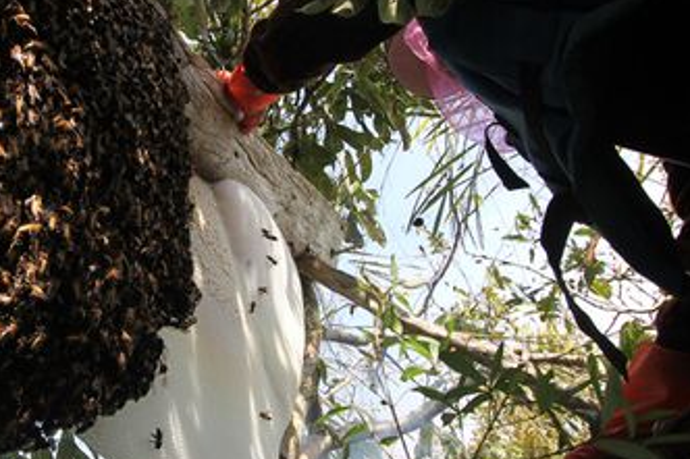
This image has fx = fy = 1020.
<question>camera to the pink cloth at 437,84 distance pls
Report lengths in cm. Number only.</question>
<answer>125.3</answer>
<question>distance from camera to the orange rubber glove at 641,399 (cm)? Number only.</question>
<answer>102.4</answer>
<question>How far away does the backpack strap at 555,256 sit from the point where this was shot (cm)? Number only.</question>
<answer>101.7</answer>
